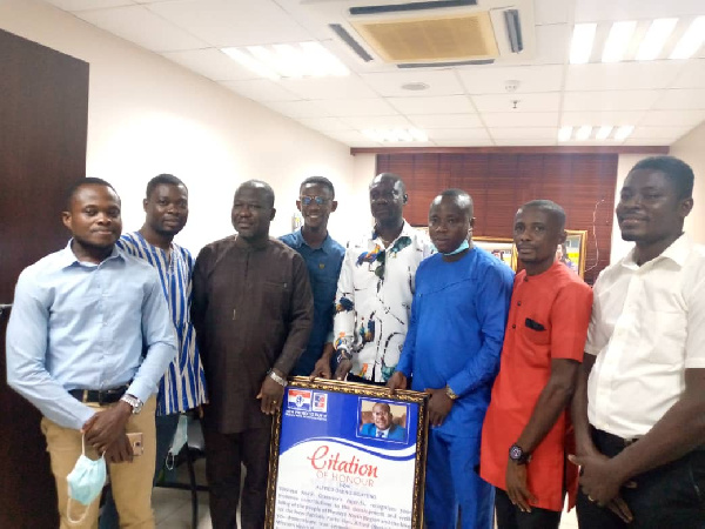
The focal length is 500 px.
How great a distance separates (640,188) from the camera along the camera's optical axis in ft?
4.43

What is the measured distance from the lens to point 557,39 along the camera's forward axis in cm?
292

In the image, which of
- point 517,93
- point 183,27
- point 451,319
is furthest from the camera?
point 517,93

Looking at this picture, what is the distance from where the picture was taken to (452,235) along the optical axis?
1.91 meters

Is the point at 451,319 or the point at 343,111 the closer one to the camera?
the point at 451,319

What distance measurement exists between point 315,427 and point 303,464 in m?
0.16

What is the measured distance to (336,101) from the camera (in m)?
4.61

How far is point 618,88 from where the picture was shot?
3840mm

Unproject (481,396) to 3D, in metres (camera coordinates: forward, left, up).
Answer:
(1.85, -0.48, -0.49)

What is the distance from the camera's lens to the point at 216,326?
80.4 inches

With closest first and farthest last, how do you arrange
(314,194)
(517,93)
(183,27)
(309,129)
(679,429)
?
(679,429)
(314,194)
(183,27)
(517,93)
(309,129)

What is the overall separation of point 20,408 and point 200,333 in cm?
81

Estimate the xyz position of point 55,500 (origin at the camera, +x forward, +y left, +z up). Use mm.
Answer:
(2238, 1334, -1059)

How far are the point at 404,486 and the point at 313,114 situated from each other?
4098mm

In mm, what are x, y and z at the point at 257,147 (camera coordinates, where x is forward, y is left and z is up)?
(4832, 918, 1135)

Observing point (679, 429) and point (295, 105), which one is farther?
point (295, 105)

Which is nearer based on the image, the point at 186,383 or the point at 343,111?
the point at 186,383

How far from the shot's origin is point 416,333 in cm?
202

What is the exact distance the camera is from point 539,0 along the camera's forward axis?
8.02 ft

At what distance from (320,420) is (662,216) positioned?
1.38 m

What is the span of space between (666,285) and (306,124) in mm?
4803

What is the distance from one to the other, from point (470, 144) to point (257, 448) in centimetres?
533

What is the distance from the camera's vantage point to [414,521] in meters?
1.86
